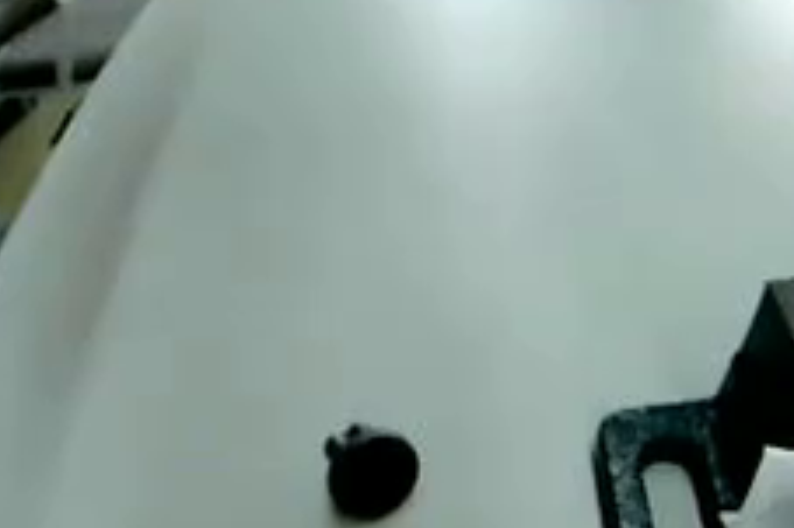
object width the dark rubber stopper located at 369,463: 1.7 cm
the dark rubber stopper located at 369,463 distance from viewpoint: 14.0 cm
